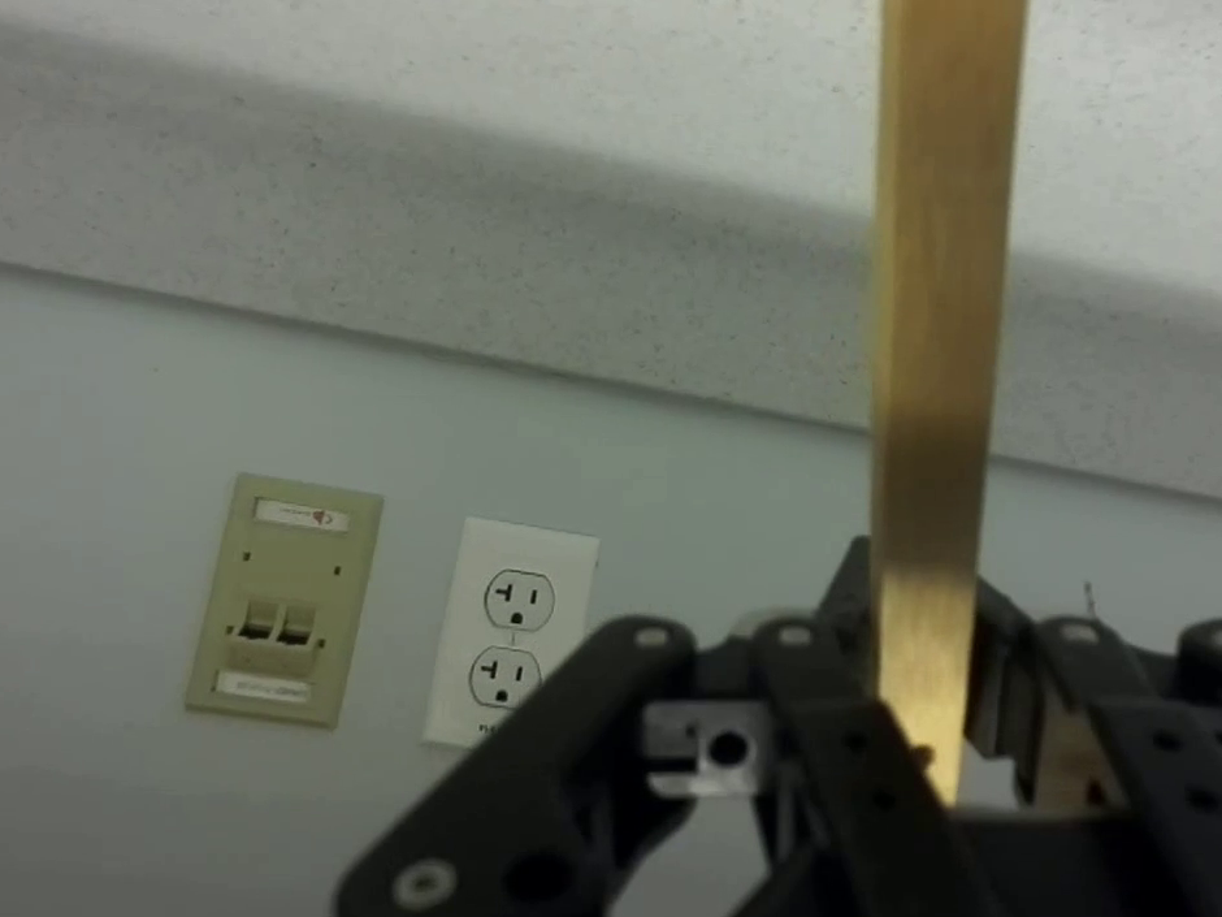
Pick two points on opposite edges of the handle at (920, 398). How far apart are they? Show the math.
Real size ≈ 1.6 cm
Edges: (871, 394), (993, 404)
Size in the image = √((993 − 871)² + (404 − 394)²) = 122 px
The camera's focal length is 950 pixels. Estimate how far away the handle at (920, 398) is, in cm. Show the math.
Distance = focal length × real size / size in the image = 950 × 1.6 / 122 = 12.5 cm
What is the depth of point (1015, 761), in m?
0.14
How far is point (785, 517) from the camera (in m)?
0.51
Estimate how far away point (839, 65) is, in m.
0.36
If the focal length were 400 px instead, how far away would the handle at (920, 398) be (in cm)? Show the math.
Distance = focal length × real size / size in the image = 400 × 1.6 / 122 = 5.2 cm
